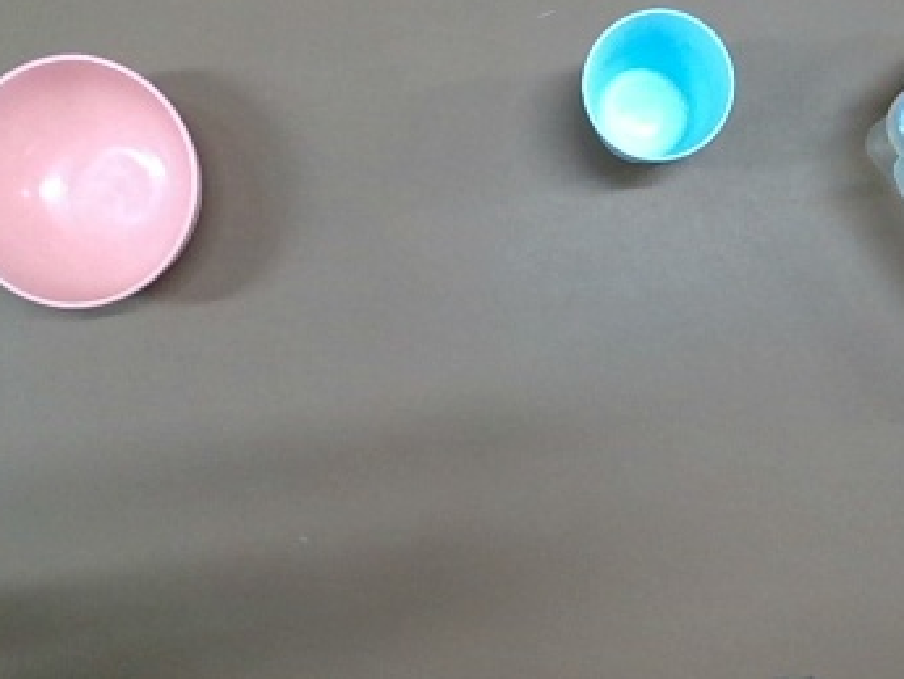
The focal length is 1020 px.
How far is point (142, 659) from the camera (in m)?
0.597
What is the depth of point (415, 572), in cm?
59.6
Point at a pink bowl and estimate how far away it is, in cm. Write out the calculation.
Position in the image: (74, 182)
Endpoints: (75, 56), (75, 308)
Span in pixels = 308 - 56 = 252 px
Real span ≈ 13.6 cm
Depth = focal length * real span / span in pixels = 1020 * 13.6 / 252 = 55.0 cm
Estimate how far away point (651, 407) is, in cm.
59.4
